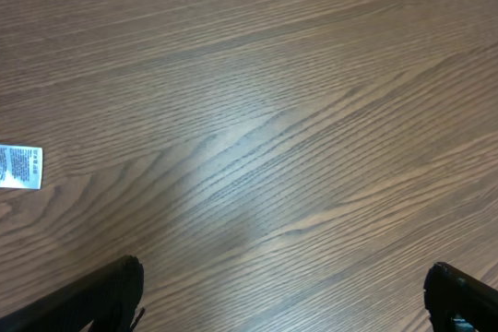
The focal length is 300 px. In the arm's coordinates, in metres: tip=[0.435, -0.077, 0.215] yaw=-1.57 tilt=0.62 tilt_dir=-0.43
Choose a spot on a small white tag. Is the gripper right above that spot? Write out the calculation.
Small white tag: at (17, 160)
Spot straight below the gripper: (223, 219)
Offset right in the image: about -0.177 m
Offset up in the image: about 0.052 m
Image right, in the arm's axes = (cos(yaw), sin(yaw)) = (cos(-1.57), sin(-1.57)) = (0.001, -1.000)
Image up, in the arm's axes = (-sin(yaw), cos(yaw)) = (1.000, 0.001)
Move = offset right * image right + offset up * image up = -0.177 * (0.001, -1.000) + 0.052 * (1.000, 0.001) = (0.052, 0.177) m
Target = tip + move = (0.435, -0.077) + (0.052, 0.177) = (0.487, 0.100) m
Length of the move = sqrt(0.052^2 + 0.177^2) = 0.184 m
Lined up (within 0.02 m)? 0.184 >= 0.02, so no
